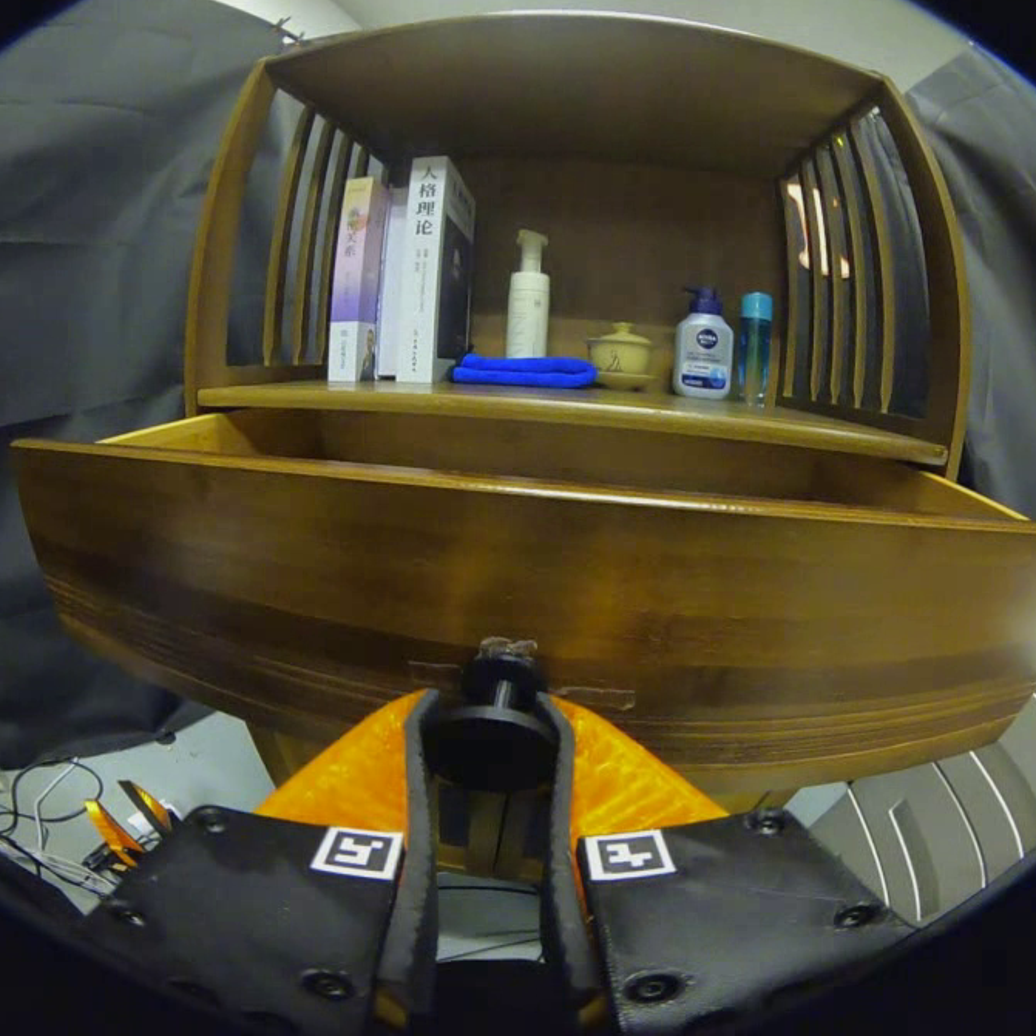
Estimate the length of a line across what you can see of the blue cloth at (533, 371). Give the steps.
True size ≈ 13.3 cm
Edges: (454, 368), (595, 374)
Apparent size = sqrt((595 - 454)^2 + (374 - 368)^2) = 141 px
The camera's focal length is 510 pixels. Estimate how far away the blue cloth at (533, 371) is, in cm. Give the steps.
Distance = focal length * true size / apparent size = 510 * 13.3 / 141 = 48.1 cm
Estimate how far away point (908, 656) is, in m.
0.132
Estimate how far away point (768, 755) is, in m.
0.152
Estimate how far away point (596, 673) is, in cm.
14.9
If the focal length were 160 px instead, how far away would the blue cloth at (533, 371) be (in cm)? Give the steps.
Distance = focal length * true size / apparent size = 160 * 13.3 / 141 = 15.1 cm
